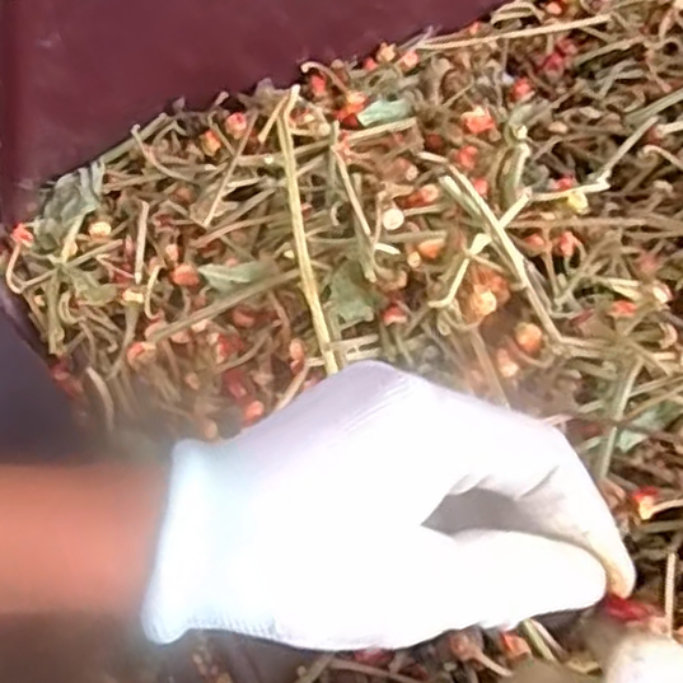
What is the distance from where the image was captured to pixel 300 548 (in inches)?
9.53

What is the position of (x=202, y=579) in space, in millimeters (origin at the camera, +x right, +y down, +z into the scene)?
(-40, 64, 241)

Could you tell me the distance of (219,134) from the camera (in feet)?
1.35

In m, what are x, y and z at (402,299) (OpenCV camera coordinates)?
(0.023, -0.021, 0.406)

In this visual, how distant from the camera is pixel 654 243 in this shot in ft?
1.35

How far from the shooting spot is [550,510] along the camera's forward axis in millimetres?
265

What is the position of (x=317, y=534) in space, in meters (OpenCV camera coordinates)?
(-0.009, 0.050, 0.242)

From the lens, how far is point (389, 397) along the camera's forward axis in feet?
0.81

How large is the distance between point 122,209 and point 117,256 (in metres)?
0.02

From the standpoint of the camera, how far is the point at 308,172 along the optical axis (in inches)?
16.34

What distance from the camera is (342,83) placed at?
1.508 feet

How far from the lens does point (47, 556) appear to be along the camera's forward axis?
241mm

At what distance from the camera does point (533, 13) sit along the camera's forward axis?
1.740ft
